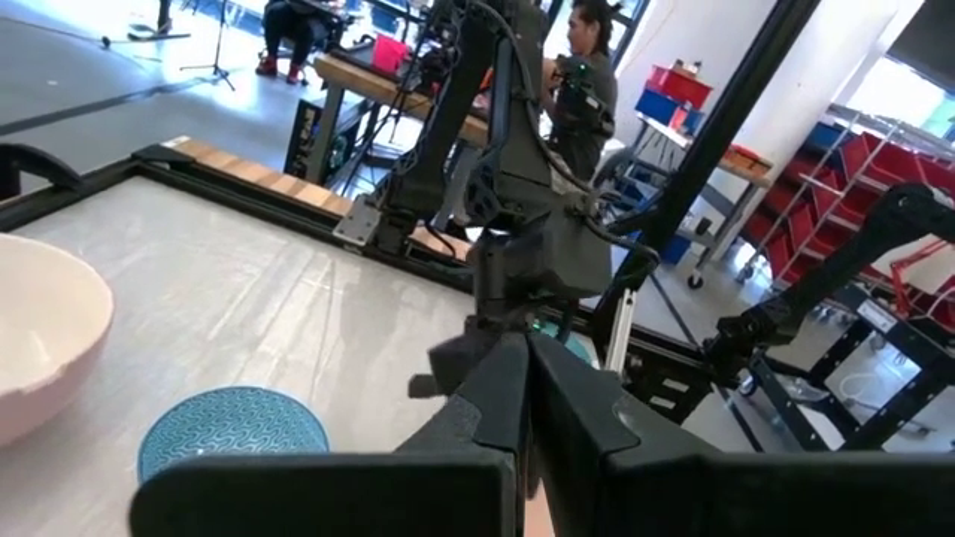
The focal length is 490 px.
To face the light blue bowl at column 232, row 433 head-on, the hand should translate 197 mm to the left and 178 mm down.
Projected onto the approach axis, the distance from the fingertips to the light blue bowl at column 232, row 433 comes to 198 mm.
The gap from the gripper tips to the cream-pink bowl at column 36, row 343 is around 423 mm.
